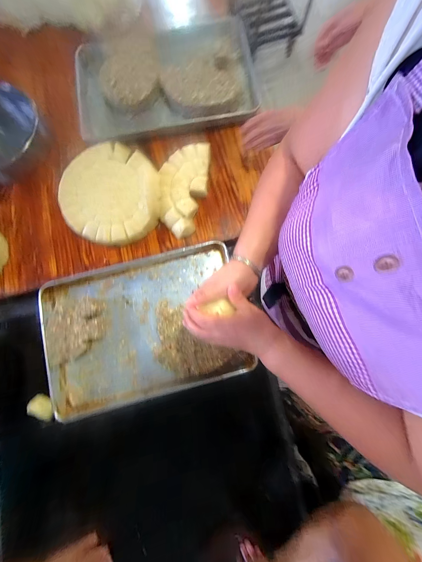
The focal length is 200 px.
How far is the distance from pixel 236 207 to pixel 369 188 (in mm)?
522

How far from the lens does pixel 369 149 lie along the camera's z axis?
16.9cm

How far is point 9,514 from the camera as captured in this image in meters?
0.536

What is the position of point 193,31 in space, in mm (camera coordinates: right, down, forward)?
(-60, -855, 680)

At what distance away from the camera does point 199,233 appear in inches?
25.22

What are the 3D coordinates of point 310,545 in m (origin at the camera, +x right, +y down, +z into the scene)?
(0.199, 0.528, 0.396)

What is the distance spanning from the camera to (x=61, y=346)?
22.77 inches

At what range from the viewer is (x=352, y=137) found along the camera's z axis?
183 millimetres

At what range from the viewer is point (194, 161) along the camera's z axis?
2.066ft

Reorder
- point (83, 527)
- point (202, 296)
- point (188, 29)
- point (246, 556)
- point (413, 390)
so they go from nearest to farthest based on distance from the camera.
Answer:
1. point (413, 390)
2. point (202, 296)
3. point (246, 556)
4. point (83, 527)
5. point (188, 29)

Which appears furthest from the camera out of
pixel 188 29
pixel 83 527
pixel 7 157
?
pixel 7 157

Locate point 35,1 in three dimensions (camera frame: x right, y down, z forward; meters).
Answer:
(-0.751, -1.197, 0.849)

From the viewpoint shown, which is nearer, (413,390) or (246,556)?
(413,390)

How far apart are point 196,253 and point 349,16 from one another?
75.2 cm

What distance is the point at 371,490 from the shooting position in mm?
489

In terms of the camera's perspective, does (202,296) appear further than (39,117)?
No

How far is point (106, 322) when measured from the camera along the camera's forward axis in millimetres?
640

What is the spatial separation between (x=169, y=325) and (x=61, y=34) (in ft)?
4.021

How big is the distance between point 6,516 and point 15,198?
93.4 cm

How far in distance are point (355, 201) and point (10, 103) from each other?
3.725 feet

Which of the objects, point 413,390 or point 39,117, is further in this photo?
point 39,117

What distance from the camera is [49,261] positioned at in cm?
64.1

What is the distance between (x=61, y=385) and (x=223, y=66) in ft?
3.875
